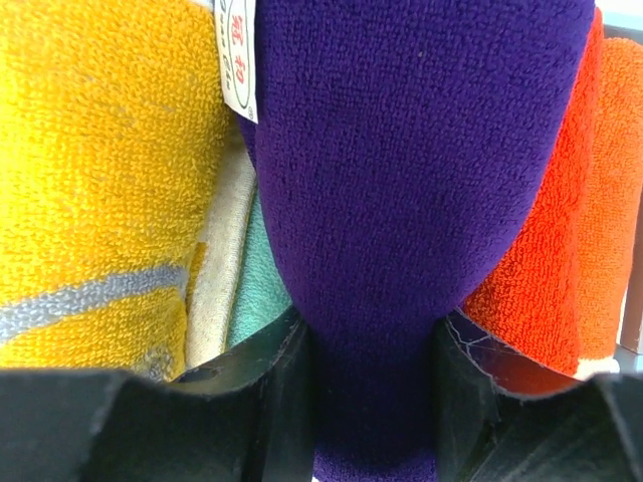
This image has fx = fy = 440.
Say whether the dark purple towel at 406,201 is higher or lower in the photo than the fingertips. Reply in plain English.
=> The dark purple towel at 406,201 is higher in the photo.
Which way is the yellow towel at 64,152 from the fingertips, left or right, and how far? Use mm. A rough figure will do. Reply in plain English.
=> Centering the tool tip on the yellow towel at 64,152 calls for a sideways translation of 61 mm left.
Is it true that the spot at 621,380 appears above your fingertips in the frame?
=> No.
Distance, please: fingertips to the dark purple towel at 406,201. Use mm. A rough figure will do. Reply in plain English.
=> The straight-line distance between the gripper tips and the dark purple towel at 406,201 is 63 mm.
